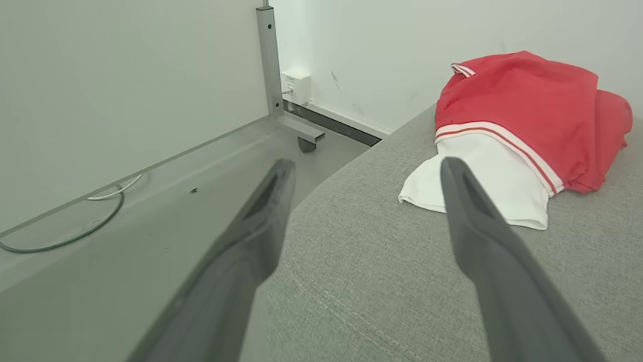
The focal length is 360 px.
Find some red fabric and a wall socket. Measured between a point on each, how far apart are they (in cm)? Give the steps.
Red fabric: at (531, 94), depth ≈ 38.0 cm
Wall socket: at (294, 77), depth ≈ 109.6 cm
Gap across the image ≈ 42.8 cm
Depth gap = 109.6 − 38.0 = 71.6 cm
Total distance = √(gap across the image² + depth gap²) = √(42.8² + 71.6²) = 83.4 cm
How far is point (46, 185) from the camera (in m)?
0.687
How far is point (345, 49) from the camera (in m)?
0.981
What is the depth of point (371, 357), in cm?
24.9
